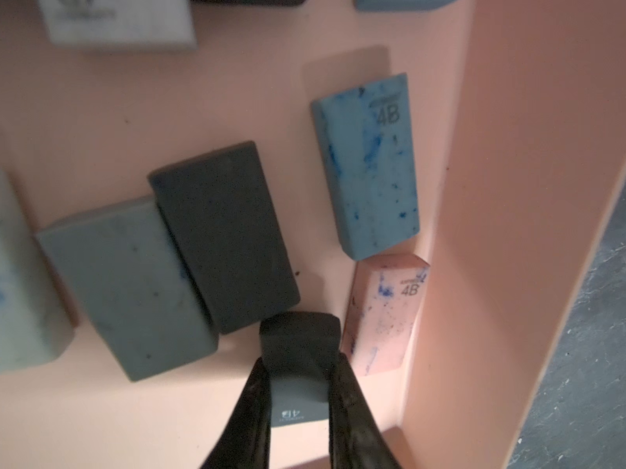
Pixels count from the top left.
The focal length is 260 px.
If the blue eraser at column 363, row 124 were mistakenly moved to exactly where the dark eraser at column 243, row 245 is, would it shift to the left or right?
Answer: left
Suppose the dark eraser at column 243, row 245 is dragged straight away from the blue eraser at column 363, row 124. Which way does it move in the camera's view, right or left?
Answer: left
